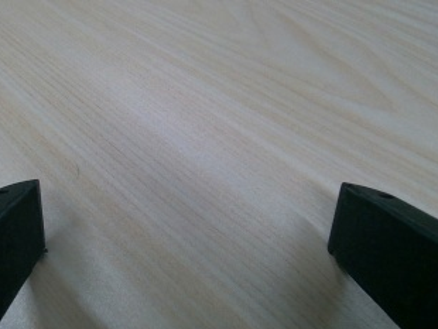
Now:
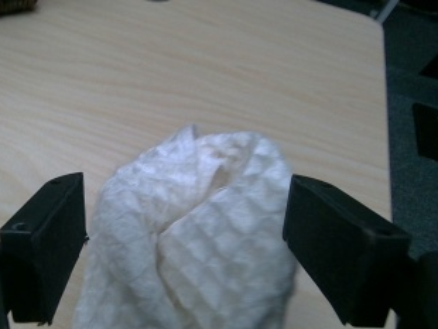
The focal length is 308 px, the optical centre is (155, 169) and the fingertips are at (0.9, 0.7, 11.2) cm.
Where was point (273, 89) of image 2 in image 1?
out of view
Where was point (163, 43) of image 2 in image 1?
out of view
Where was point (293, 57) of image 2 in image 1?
out of view
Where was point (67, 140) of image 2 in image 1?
[424, 38]
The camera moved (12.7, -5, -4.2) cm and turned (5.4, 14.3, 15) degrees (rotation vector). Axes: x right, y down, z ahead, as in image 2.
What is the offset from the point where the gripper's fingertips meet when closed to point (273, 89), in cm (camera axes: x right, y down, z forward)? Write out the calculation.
Match in image 1: out of view, so can't triangulate
Estimated depth ≈ 26.3 cm
Right of the camera = (x − centre x) × depth / focal length = (273 − 155) × 26.3 / 308 = 10.1 cm
Down from the camera = (y − centre y) × depth / focal length = (89 − 169) × 26.3 / 308 = -6.8 cm
From the fingertips = (right, down, depth) − fingertips = (10.1, -6.8, 26.3) − (0.9, 0.7, 11.2) = (9.2, -7.5, 15.1) cm
Would the fingertips close on that exact spot? no
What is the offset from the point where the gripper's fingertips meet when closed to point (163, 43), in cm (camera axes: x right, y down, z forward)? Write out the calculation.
Match in image 1: out of view, so can't triangulate
Estimated depth ≈ 28.6 cm
Right of the camera = (x − centre x) × depth / focal length = (163 − 155) × 28.6 / 308 = 0.7 cm
Down from the camera = (y − centre y) × depth / focal length = (43 − 169) × 28.6 / 308 = -11.7 cm
From the fingertips = (right, down, depth) − fingertips = (0.7, -11.7, 28.6) − (0.9, 0.7, 11.2) = (-0.2, -12.4, 17.4) cm
Would the fingertips close on that exact spot? no
